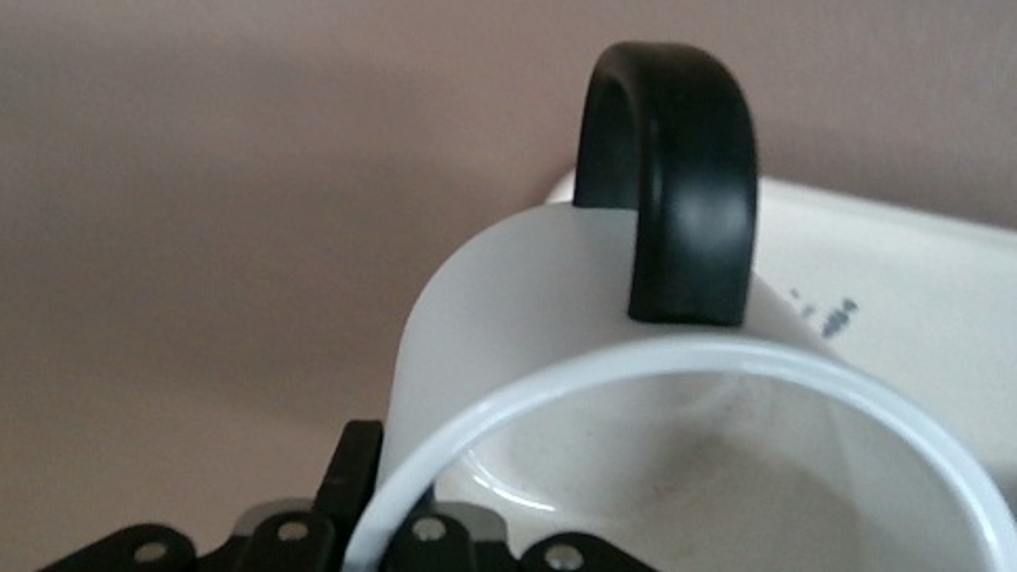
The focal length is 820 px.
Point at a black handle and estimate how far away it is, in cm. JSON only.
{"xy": [669, 137], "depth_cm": 11.1}
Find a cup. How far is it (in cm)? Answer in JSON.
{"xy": [654, 406], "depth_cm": 18.5}
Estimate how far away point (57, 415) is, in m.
0.332
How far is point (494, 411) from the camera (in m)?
0.106
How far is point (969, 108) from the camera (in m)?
0.275
